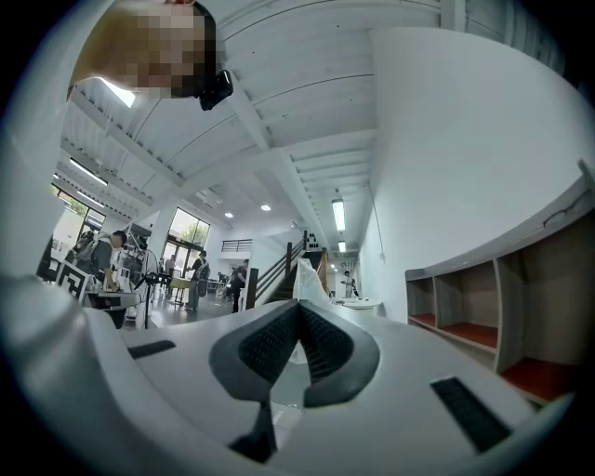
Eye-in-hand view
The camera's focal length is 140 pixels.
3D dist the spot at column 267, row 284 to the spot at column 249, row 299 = 0.86 m.
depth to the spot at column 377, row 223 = 1.85 m.
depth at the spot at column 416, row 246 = 0.79 m.
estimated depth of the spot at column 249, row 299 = 3.06 m.
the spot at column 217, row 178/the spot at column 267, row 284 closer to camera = The spot at column 217, row 178.
